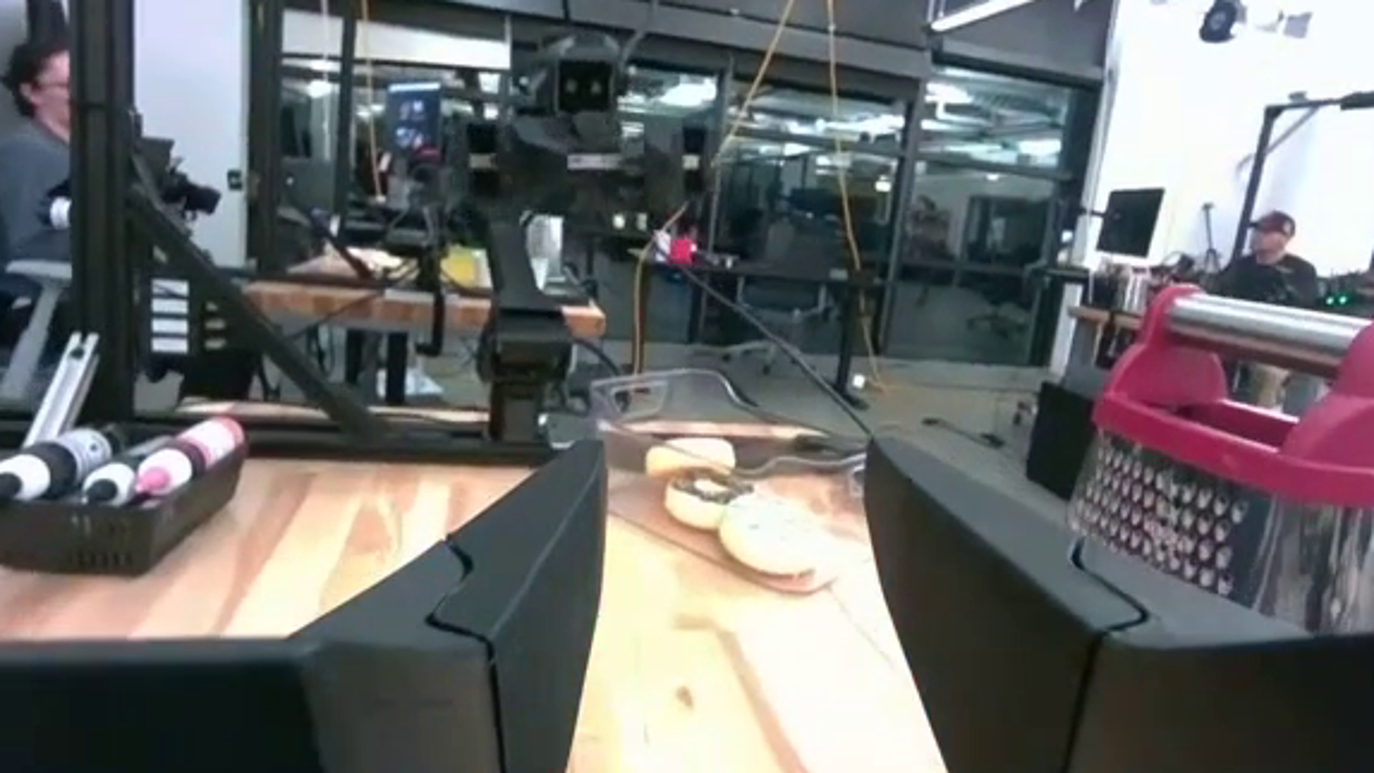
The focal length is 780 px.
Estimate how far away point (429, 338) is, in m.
1.718
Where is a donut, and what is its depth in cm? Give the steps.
Position in the image: (774, 537)
Edge pixels: (722, 519), (826, 554)
Span in the image = √((826 - 722)² + (554 - 519)²) = 110 px
Actual span ≈ 8.4 cm
Distance = focal length · actual span / span in the image = 780 · 8.4 / 110 = 59.6 cm
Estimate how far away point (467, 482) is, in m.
0.721
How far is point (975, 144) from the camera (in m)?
5.034
